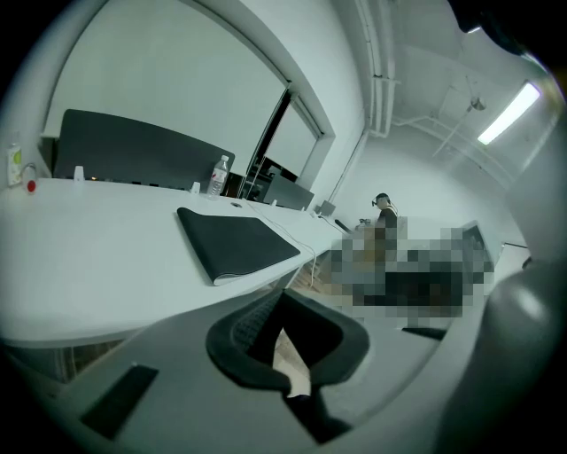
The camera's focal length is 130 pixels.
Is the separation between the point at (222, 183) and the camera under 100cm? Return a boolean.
True
